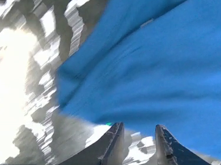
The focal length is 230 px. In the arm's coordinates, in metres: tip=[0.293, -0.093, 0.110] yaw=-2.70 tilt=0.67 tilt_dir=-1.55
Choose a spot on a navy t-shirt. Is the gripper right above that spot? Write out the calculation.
Navy t-shirt: pixel (218, 75)
Where the gripper would land: (112, 96)
Gap right in the image ≈ 0.120 m
Gap up in the image ≈ 0.018 m
Image right, in the arm's axes = (cos(yaw), sin(yaw)) = (cos(-2.70), sin(-2.70)) = (-0.904, -0.427)
Image up, in the arm's axes = (-sin(yaw), cos(yaw)) = (0.427, -0.904)
Move = gap right × image right + gap up × image up = 0.120 × (-0.904, -0.427) + 0.018 × (0.427, -0.904) = (-0.101, -0.068) m
Target = tip + move = (0.293, -0.093) + (-0.101, -0.068) = (0.192, -0.161) m
Length of the move = √((-0.101)² + (-0.068)²) = 0.122 m
Lined up (within 0.02 m)? 0.122 ≥ 0.02, so no
